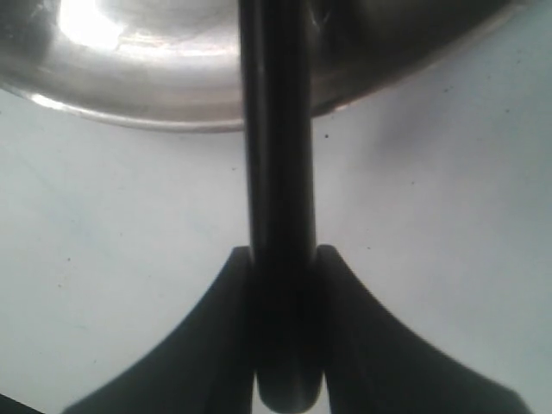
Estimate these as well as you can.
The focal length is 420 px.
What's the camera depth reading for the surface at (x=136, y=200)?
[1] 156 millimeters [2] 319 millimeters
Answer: [1]
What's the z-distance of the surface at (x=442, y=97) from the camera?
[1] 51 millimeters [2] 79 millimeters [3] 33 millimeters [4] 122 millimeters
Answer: [4]
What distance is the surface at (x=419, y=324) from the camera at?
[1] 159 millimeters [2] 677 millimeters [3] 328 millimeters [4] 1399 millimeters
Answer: [1]
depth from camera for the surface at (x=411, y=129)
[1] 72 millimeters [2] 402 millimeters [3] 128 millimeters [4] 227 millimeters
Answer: [3]
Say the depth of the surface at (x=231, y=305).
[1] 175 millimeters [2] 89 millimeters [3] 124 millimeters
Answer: [2]
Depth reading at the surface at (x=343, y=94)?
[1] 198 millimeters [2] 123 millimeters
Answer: [2]
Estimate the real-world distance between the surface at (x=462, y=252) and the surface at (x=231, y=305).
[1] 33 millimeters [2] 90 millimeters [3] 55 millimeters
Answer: [2]
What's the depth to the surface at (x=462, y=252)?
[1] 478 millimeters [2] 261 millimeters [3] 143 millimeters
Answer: [3]
